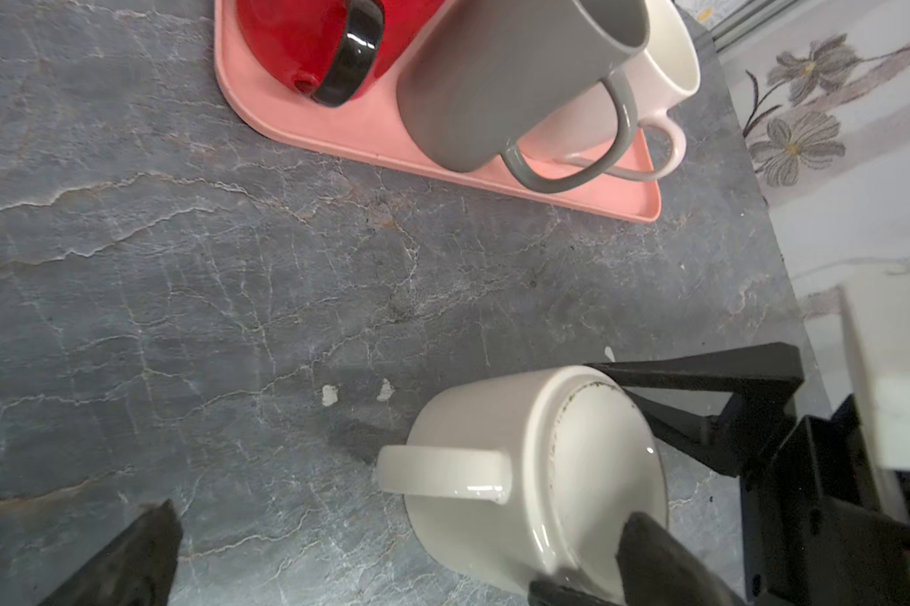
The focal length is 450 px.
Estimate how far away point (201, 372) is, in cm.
17.7
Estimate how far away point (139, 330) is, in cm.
17.0
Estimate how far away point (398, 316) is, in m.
0.235
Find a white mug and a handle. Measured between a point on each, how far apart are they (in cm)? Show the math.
White mug: pixel (524, 470), depth ~ 15.1 cm
Handle: pixel (412, 470), depth ~ 15.8 cm
Offset in the image plane ~ 3.8 cm
Depth offset = 15.8 - 15.1 = 0.7 cm
Straight-line distance = sqrt(offset in the image plane**2 + depth offset**2) = sqrt(3.8**2 + 0.7**2) = 3.9 cm
